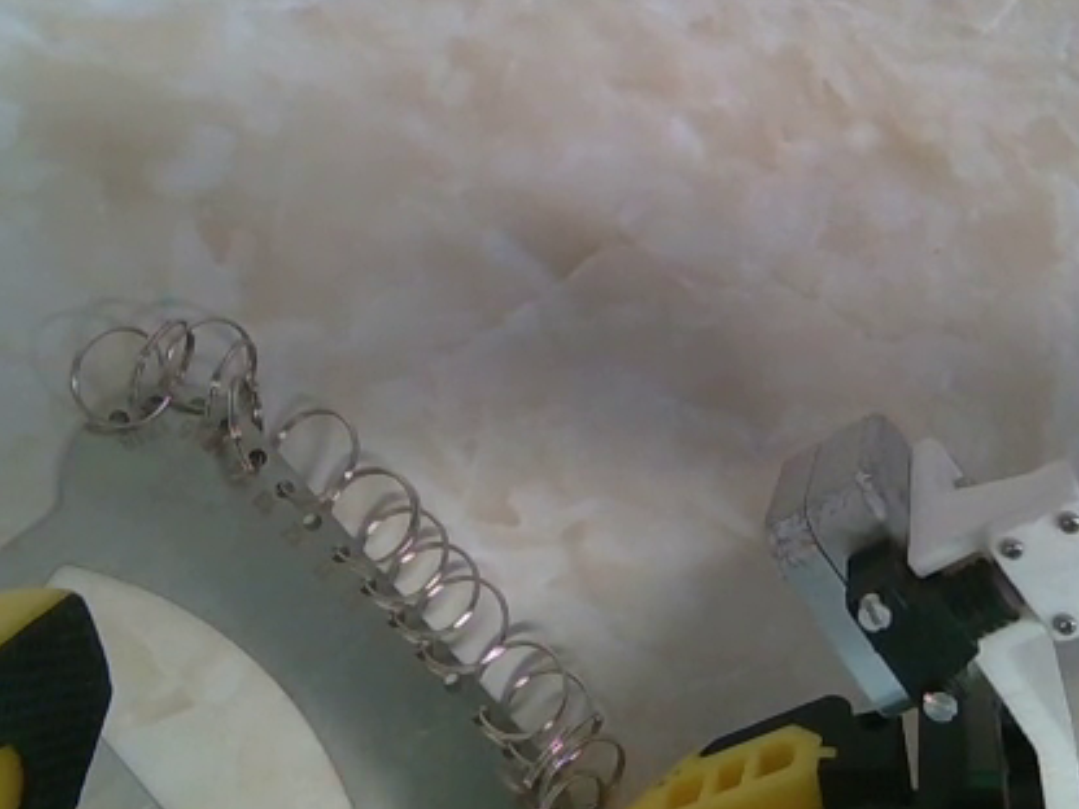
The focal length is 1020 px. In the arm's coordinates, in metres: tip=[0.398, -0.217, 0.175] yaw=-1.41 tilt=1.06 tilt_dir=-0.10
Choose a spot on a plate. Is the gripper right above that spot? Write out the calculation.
Plate: at (281, 685)
Where the gripper would land: (285, 783)
Offset right in the picture ~ -0.005 m
Offset up in the picture ~ 0.019 m
Picture right, in the arm's axes = (cos(yaw), sin(yaw)) = (cos(-1.41), sin(-1.41)) = (0.160, -0.987)
Picture up, in the arm's axes = (-sin(yaw), cos(yaw)) = (0.987, 0.160)
Move = offset right * picture right + offset up * picture up = -0.005 * (0.160, -0.987) + 0.019 * (0.987, 0.160) = (0.018, 0.008) m
Goal = tip + move = (0.398, -0.217) + (0.018, 0.008) = (0.416, -0.209) m
Length of the move = sqrt(0.018**2 + 0.008**2) = 0.01970 m
Lined up (within 0.02 m)? 0.01970 < 0.02, so yes
